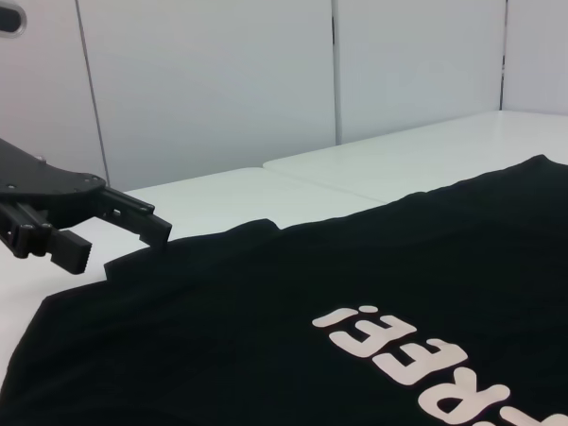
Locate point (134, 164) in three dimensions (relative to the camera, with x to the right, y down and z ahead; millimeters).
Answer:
(-225, -73, 865)

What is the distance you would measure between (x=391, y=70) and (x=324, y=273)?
67.3 cm

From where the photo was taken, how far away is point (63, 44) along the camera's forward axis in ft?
2.530

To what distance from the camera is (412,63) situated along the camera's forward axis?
1.076 meters

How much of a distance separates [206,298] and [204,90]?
511 mm

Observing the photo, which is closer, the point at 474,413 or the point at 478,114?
the point at 474,413

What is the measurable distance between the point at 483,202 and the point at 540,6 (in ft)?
2.074

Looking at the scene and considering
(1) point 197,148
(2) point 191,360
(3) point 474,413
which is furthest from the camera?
(1) point 197,148

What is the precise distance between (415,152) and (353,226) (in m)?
0.371

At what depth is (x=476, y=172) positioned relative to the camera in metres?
0.774

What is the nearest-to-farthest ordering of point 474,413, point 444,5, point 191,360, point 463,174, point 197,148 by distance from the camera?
1. point 474,413
2. point 191,360
3. point 463,174
4. point 197,148
5. point 444,5

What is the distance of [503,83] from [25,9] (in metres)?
0.906

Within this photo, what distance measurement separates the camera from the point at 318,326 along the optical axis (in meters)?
0.401

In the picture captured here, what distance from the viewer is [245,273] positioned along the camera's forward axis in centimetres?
49.2

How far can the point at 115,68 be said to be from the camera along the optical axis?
0.813 meters

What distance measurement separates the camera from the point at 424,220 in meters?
0.596

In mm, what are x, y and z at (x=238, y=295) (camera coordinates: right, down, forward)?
(-36, 65, 454)

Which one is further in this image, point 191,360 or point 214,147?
point 214,147

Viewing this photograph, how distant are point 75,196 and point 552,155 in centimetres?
67.9

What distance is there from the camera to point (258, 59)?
91.9cm

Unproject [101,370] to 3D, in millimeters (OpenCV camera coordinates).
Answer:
(-115, 99, 363)

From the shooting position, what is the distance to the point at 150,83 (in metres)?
0.843

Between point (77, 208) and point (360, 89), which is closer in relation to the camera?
point (77, 208)
